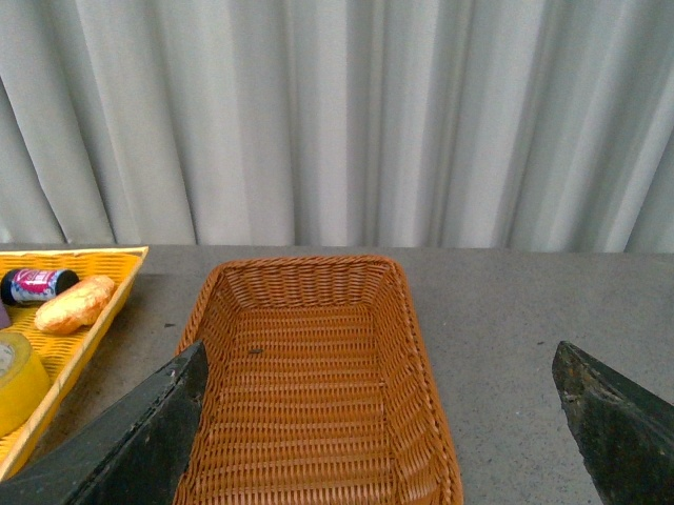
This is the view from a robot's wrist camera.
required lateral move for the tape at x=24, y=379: left
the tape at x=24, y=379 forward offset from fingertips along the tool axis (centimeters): 21
